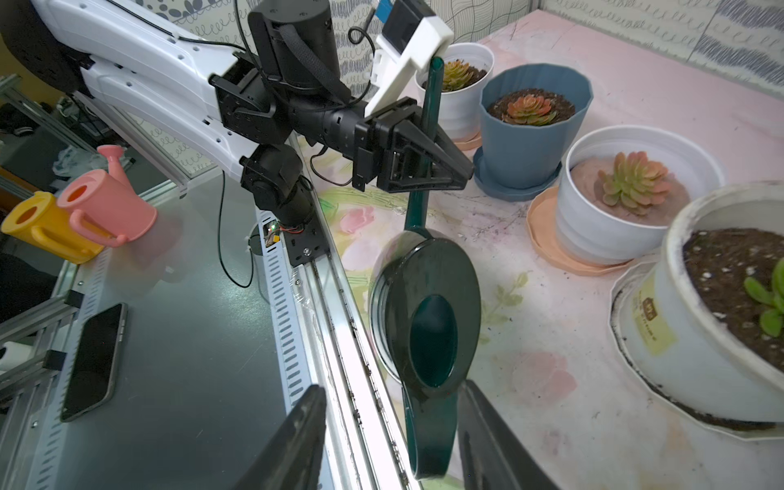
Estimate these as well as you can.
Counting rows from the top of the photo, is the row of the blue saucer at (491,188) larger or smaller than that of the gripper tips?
smaller
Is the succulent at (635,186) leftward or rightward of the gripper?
right
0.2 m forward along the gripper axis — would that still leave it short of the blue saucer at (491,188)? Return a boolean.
true
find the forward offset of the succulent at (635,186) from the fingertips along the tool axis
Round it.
around 0.21 m
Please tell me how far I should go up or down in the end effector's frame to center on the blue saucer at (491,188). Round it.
0.04 m down
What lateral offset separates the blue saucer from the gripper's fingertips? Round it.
0.16 m right
